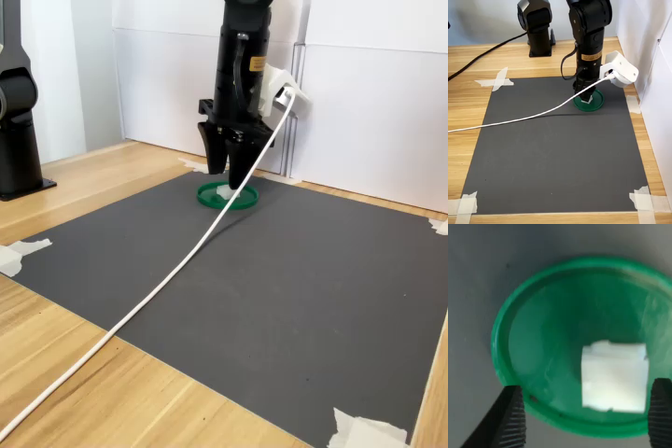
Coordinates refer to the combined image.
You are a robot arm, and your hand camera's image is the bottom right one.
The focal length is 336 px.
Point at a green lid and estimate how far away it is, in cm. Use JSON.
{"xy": [531, 343], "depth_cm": 14.4}
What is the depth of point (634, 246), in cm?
11.7
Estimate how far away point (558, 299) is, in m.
0.13
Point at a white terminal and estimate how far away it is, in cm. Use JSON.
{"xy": [615, 376], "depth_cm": 14.3}
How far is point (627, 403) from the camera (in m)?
0.15
